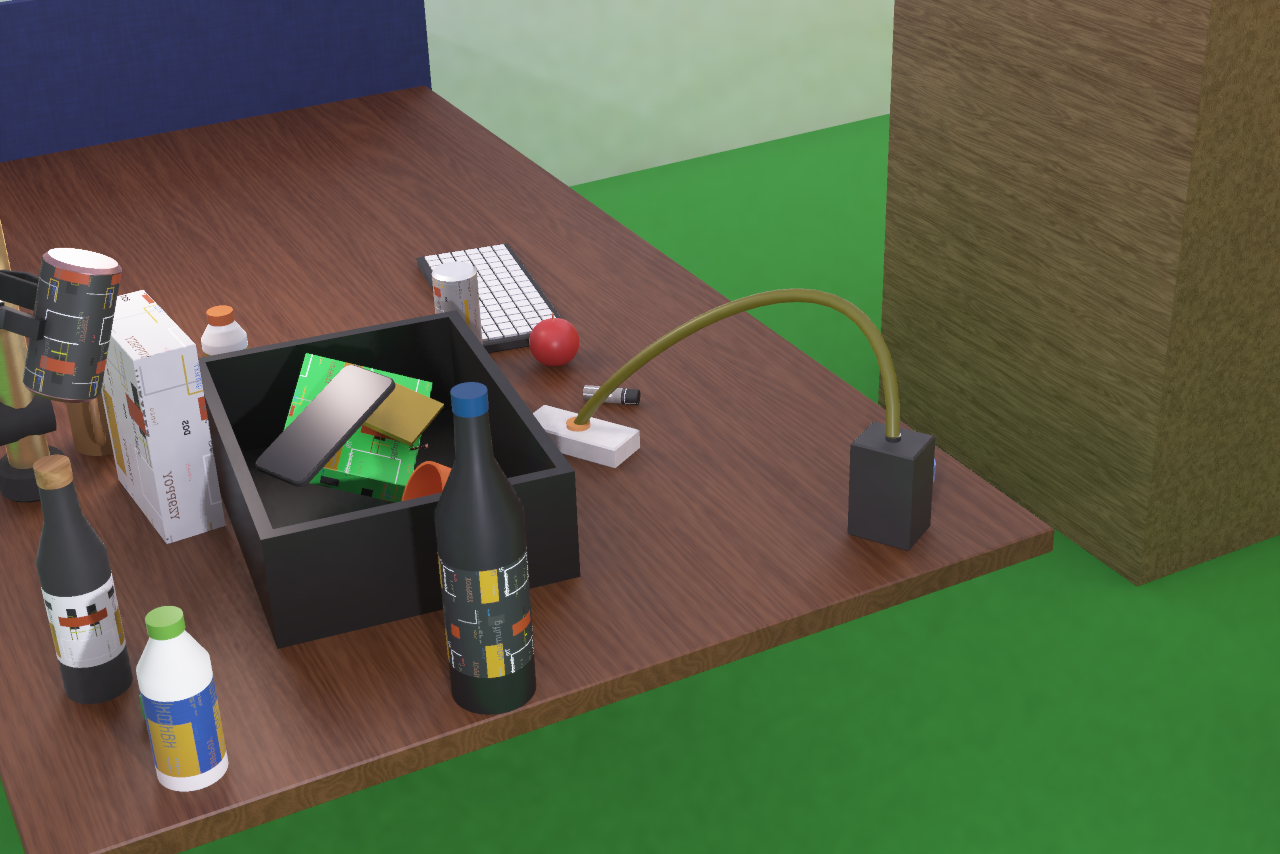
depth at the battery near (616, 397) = 2.05 meters
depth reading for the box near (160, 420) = 1.76 meters
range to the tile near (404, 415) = 1.85 meters
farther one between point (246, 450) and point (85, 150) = point (85, 150)
